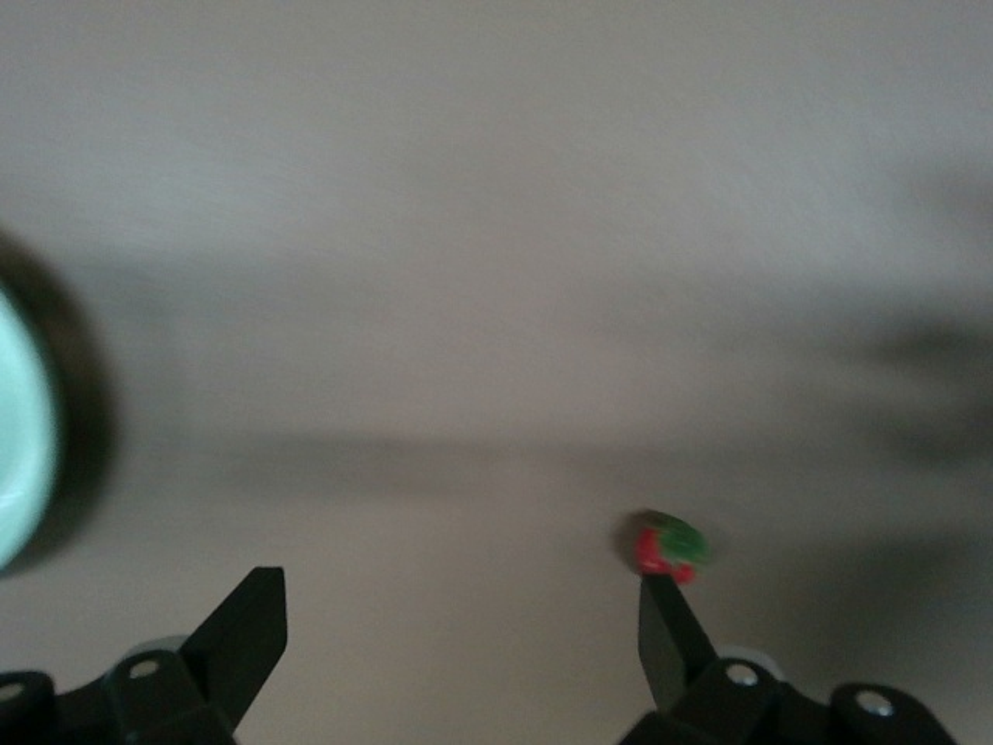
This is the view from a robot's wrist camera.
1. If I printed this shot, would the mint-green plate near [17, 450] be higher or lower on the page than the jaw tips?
higher
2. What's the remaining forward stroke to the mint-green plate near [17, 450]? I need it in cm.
11.8cm
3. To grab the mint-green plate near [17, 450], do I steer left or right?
left
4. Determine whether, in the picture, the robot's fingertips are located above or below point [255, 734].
above
